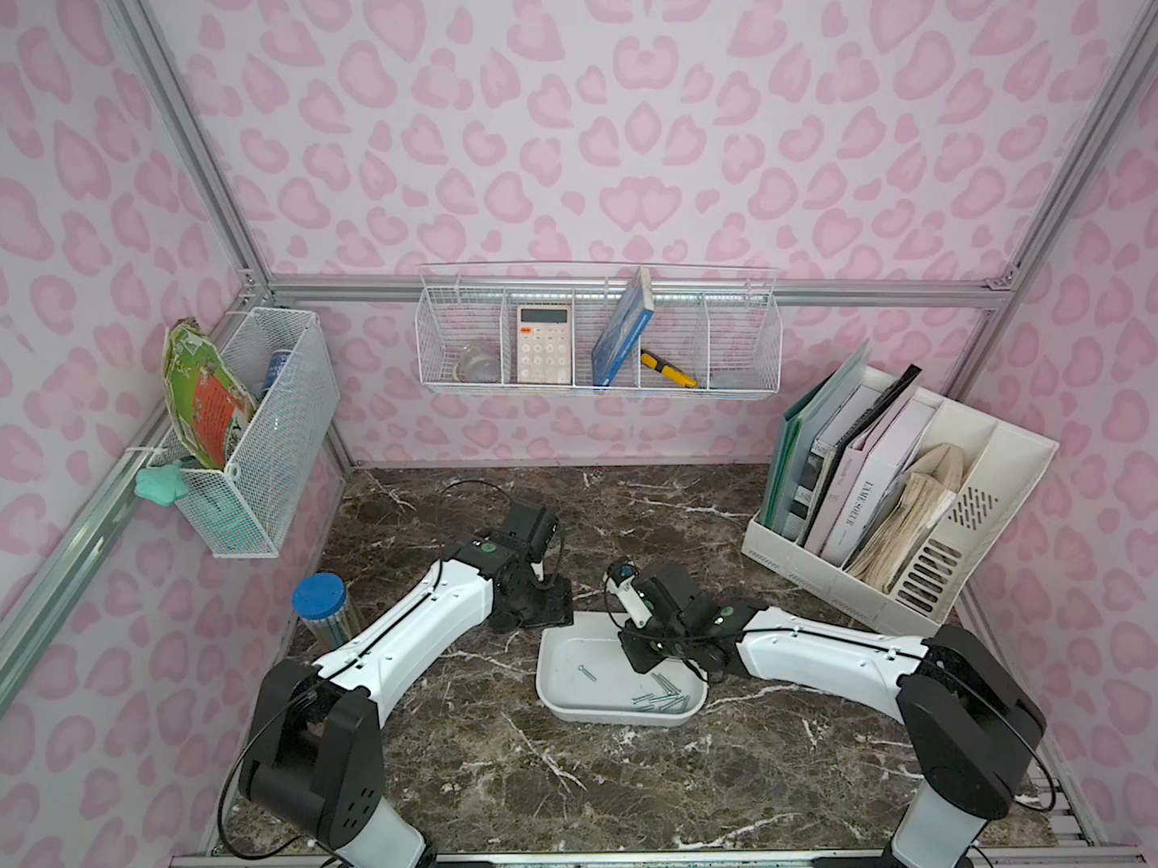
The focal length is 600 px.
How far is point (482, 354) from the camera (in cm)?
96.9
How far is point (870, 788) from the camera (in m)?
0.830
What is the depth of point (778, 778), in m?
0.839
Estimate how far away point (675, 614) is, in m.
0.691
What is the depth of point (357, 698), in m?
0.450
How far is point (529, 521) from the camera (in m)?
0.698
